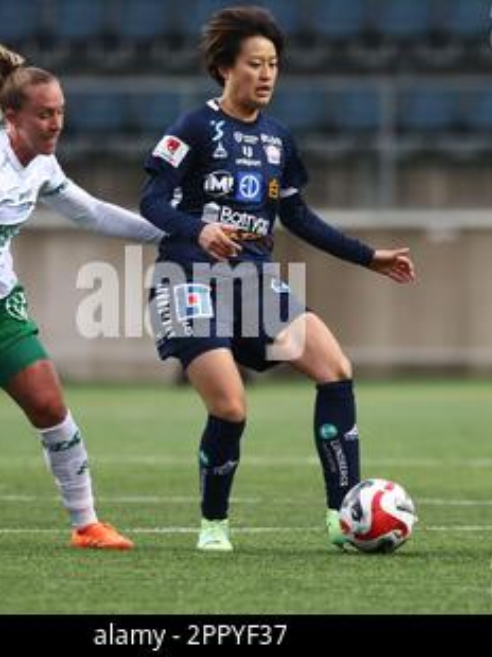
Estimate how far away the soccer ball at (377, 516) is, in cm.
933.6
